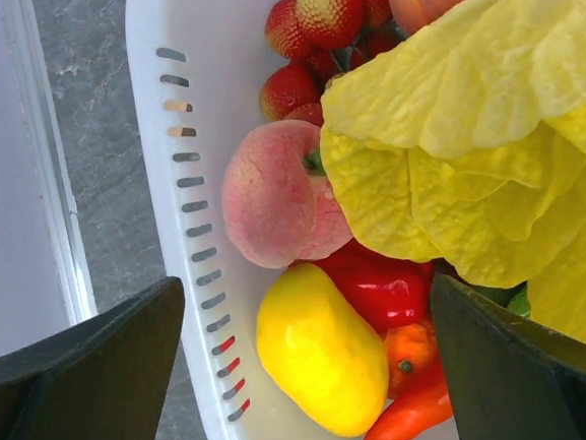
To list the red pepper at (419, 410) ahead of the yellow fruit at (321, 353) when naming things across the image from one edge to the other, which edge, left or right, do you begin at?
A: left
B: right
B
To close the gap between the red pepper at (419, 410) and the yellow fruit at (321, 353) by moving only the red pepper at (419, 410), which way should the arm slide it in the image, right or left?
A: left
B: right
A
